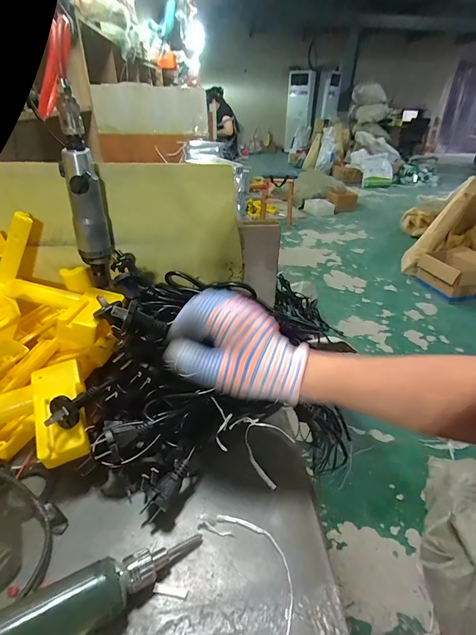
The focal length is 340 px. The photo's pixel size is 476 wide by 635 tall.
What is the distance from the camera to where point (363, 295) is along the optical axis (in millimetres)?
2324

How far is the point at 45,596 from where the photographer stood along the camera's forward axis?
237mm

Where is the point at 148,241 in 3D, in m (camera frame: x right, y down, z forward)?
(-0.133, -0.114, 0.501)

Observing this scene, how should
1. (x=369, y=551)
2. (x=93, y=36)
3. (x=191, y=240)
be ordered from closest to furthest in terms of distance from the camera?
(x=191, y=240), (x=369, y=551), (x=93, y=36)

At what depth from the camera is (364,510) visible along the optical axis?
1088 millimetres

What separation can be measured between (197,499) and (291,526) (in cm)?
9.4

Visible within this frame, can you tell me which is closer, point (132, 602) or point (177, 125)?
point (132, 602)

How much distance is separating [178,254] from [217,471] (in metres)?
0.312

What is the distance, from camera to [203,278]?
534 millimetres

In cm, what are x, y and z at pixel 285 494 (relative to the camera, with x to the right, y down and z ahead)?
(4.8, 17.8, 34.0)

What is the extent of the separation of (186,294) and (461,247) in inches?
101.52

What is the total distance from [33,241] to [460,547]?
46.54 inches

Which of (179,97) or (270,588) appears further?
(179,97)

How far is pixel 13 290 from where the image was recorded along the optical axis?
42.9 cm

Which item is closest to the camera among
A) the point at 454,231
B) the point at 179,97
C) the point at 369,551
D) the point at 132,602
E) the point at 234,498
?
the point at 132,602

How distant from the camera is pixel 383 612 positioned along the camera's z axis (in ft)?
2.894

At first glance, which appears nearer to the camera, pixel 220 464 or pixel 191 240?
pixel 220 464

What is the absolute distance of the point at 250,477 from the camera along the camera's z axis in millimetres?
354

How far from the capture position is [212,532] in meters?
0.310

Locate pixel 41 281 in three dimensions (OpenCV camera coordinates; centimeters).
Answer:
(-29.1, -5.4, 50.0)

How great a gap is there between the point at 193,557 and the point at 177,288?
12.86 inches

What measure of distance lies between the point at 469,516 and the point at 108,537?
975mm

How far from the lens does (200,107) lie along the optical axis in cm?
141.7
